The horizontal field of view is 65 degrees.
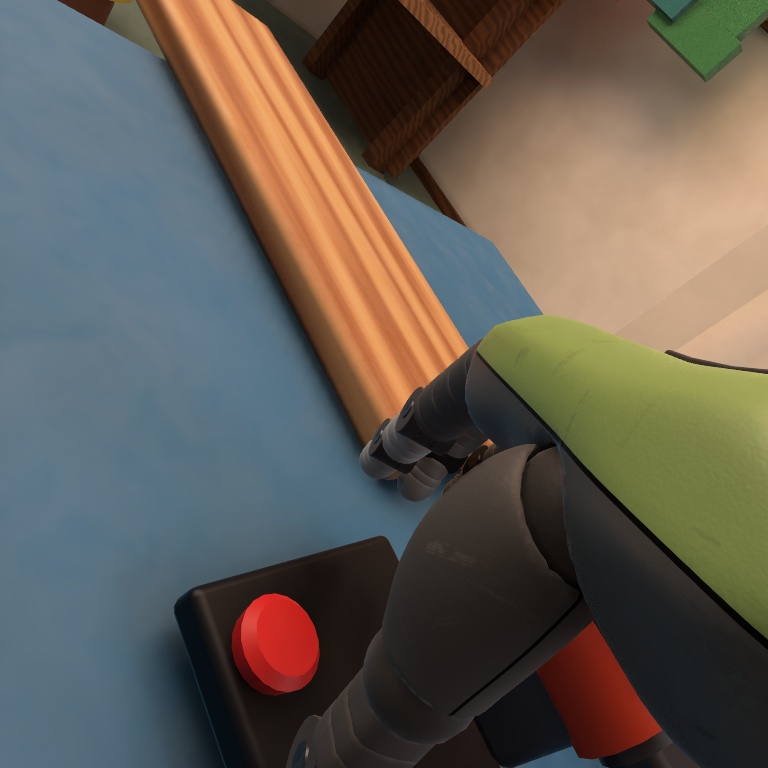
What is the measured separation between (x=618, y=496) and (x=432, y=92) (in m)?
3.611

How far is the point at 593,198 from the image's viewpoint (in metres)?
3.578

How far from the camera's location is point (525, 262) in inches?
149.99

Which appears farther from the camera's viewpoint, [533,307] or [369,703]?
[533,307]

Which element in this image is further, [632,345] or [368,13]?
[368,13]

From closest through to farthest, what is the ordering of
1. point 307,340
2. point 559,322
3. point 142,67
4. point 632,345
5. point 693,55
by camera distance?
point 632,345 → point 559,322 → point 307,340 → point 142,67 → point 693,55

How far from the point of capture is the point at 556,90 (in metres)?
3.742

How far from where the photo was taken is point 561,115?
12.191ft

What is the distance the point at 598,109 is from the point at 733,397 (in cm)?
408.0

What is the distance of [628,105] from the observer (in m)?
3.484

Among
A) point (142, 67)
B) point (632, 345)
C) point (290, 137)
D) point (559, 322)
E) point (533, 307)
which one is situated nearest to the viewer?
point (632, 345)

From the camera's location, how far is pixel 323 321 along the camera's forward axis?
0.333 metres

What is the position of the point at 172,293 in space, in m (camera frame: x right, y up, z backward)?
(-0.101, 0.043, -0.285)

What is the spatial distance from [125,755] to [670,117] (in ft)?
12.932

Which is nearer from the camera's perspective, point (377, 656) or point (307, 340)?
point (377, 656)

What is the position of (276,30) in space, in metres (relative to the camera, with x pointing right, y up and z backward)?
(-0.703, 2.311, -3.901)

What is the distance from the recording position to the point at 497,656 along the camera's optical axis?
9.1cm

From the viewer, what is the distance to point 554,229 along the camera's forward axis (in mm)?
3709

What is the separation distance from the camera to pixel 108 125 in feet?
1.094

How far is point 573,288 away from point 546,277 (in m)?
0.190

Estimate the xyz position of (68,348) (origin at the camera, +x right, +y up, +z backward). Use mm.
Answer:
(-118, 13, -222)

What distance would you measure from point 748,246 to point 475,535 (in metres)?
1.564

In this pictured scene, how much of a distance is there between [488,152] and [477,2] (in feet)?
3.043
